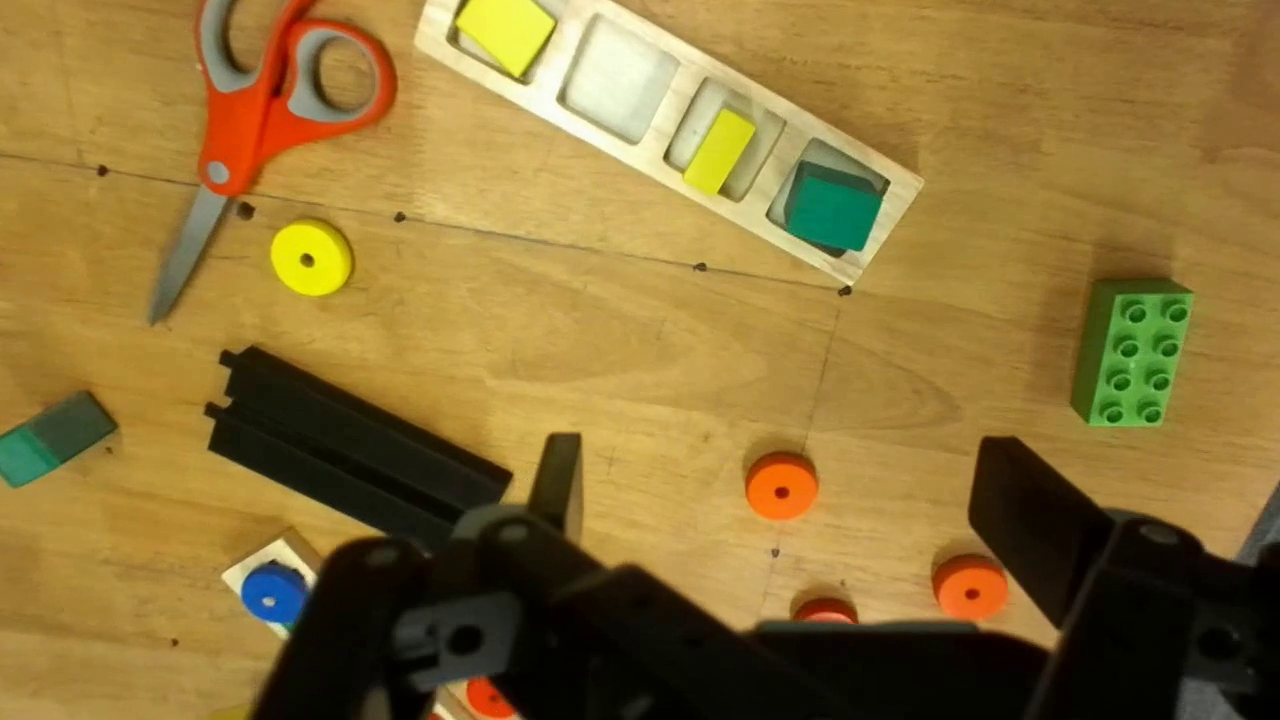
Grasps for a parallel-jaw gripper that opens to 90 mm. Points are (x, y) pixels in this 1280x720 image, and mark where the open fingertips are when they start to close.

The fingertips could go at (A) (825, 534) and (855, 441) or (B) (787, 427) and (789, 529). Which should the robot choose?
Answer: B

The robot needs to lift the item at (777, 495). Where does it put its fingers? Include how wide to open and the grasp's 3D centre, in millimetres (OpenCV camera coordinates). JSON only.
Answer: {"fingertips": [[725, 485], [836, 474]], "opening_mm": 57, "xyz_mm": [71, 60, 381]}

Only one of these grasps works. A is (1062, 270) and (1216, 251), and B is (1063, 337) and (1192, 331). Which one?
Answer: B

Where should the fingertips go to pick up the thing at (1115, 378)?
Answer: [[1060, 350], [1188, 347]]

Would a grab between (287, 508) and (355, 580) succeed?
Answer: No

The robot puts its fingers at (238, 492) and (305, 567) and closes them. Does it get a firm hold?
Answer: No

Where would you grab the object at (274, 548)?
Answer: [[243, 537], [315, 609]]

